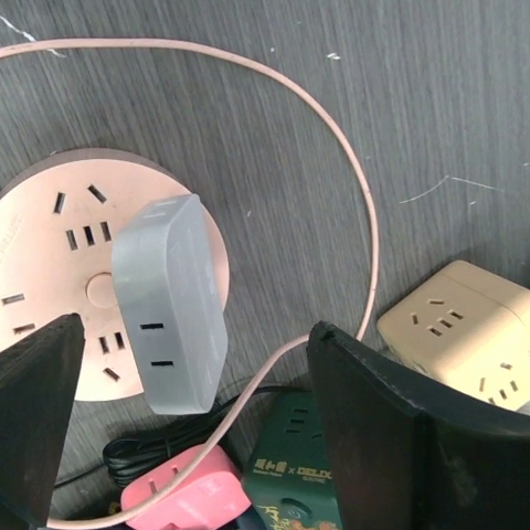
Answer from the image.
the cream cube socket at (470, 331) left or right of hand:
Right
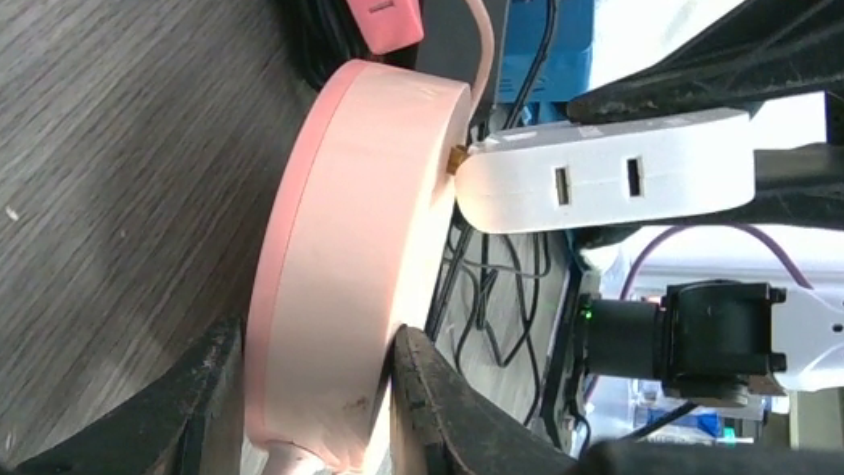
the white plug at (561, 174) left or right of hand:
Right
